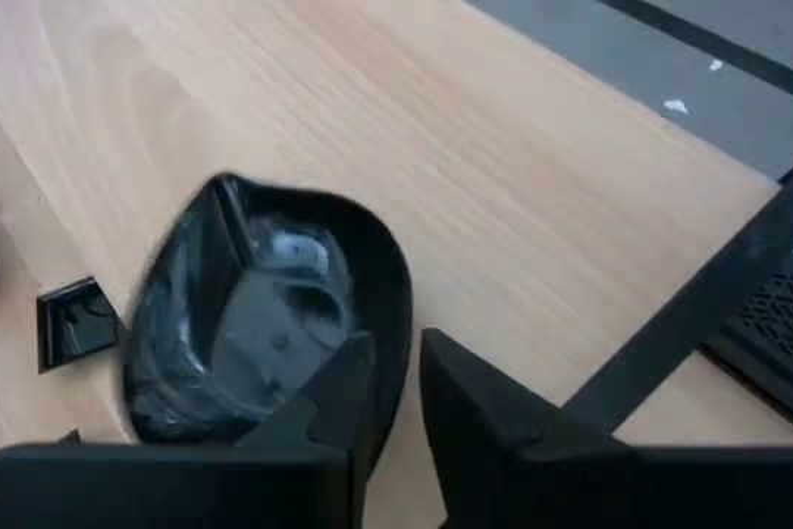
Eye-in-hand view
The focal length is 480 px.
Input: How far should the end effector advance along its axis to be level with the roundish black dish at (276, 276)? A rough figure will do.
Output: About 0.03 metres
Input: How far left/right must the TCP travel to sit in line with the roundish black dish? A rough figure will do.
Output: Left by 0.03 metres
